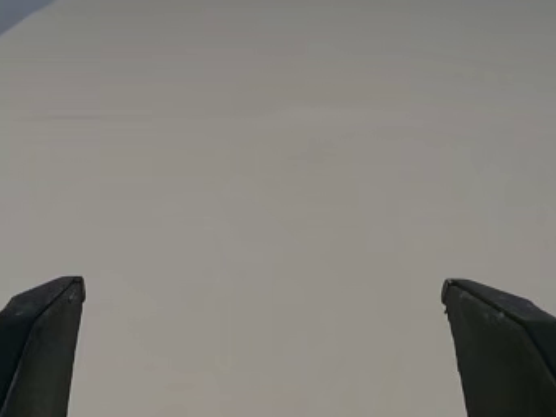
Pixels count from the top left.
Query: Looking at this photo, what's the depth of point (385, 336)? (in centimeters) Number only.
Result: 21.8
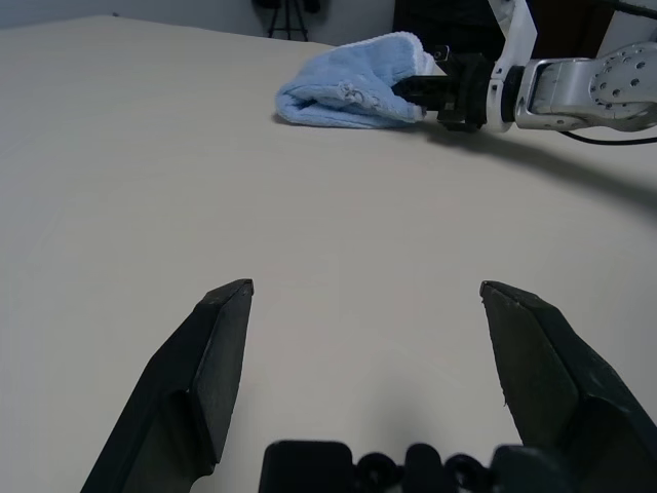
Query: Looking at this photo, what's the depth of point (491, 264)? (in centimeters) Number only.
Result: 26.6
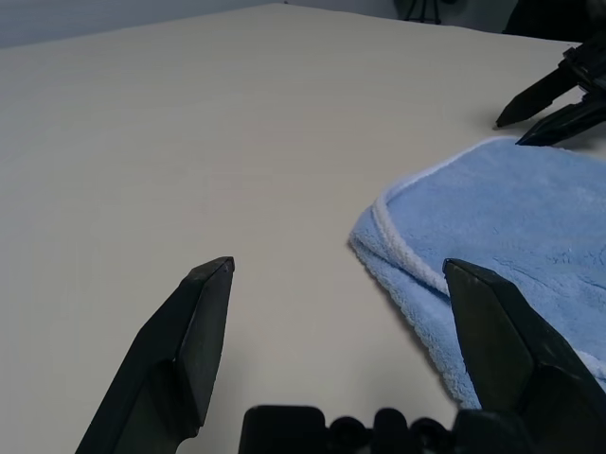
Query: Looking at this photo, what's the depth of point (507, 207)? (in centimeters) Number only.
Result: 26.0
